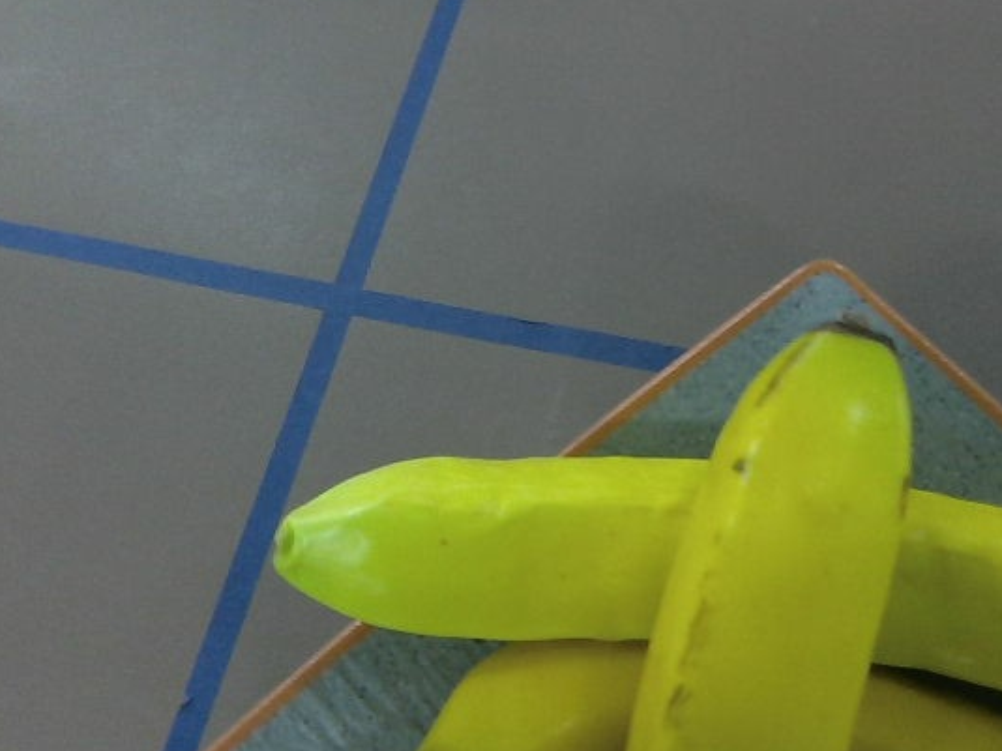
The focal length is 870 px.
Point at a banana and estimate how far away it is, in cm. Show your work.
Position in the image: (772, 603)
Edges: (673, 563), (881, 611)
Apparent size = sqrt((881 - 673)^2 + (611 - 563)^2) = 213 px
Actual size: about 2.8 cm
Distance = focal length * actual size / apparent size = 870 * 2.8 / 213 = 11.4 cm
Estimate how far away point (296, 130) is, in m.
0.324
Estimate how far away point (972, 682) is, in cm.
14.7
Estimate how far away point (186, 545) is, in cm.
27.3
